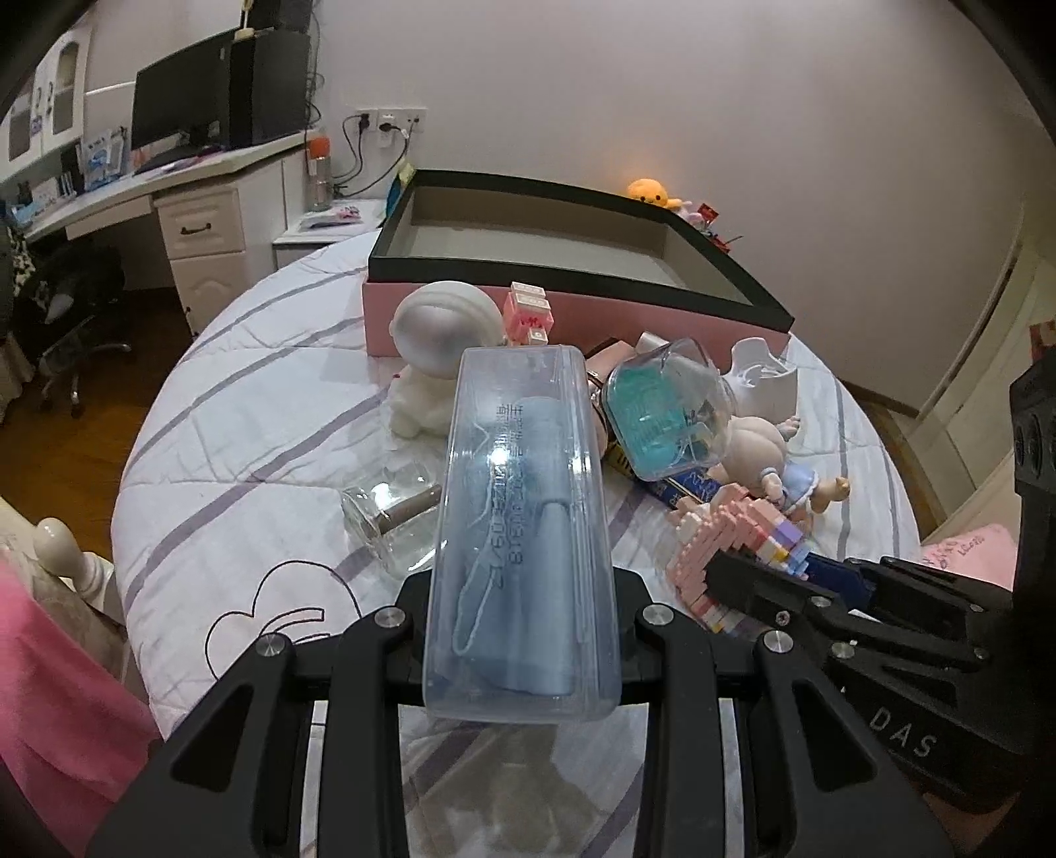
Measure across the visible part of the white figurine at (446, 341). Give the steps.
True span ≈ 6.7 cm
Edge pixels: (445, 435), (448, 280)
Span in pixels = √((448 - 445)² + (435 - 280)²) = 155 px
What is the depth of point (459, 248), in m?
0.329
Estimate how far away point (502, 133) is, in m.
1.067
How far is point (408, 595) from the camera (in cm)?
8.6
